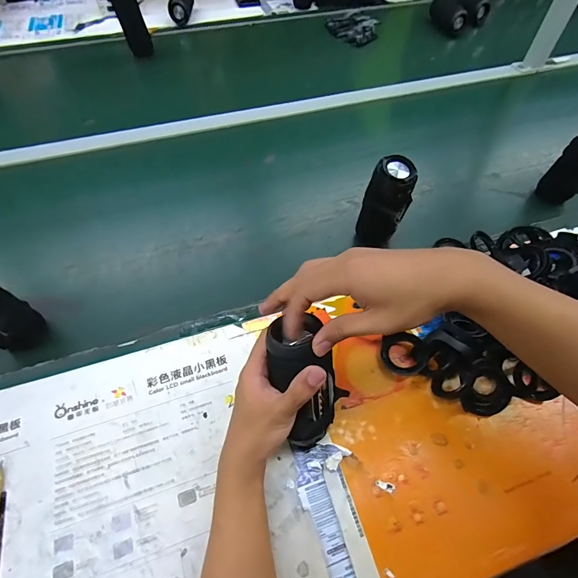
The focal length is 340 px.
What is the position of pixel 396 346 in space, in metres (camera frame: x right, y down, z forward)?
(0.155, 0.083, 0.490)

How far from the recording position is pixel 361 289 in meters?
0.279

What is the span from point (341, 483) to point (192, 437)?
0.189 meters

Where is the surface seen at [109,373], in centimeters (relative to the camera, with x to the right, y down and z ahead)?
(-24.4, 11.5, 47.3)

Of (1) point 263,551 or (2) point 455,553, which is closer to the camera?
(1) point 263,551

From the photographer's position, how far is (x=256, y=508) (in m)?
0.330

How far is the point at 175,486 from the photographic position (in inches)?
15.60

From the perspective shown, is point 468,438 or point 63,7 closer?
point 468,438

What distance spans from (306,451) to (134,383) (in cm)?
24.5

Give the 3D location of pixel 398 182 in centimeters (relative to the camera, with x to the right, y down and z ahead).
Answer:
(15.8, -15.3, 49.8)

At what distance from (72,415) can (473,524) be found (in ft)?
1.636

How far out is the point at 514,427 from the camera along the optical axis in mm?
426

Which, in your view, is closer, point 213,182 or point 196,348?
point 196,348

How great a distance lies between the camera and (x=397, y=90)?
3.164 ft

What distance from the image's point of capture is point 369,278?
0.275 m

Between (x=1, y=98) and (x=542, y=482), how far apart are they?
1516 mm

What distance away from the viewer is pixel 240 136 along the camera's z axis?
2.551 ft

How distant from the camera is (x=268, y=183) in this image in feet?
2.376

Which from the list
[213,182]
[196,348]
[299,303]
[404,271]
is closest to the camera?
[404,271]

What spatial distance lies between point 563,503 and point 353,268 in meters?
0.391

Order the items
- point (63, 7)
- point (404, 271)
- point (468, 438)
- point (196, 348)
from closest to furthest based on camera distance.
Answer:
1. point (404, 271)
2. point (468, 438)
3. point (196, 348)
4. point (63, 7)

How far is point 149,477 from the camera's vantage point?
403 millimetres

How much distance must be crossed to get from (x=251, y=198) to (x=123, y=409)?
44.6 cm
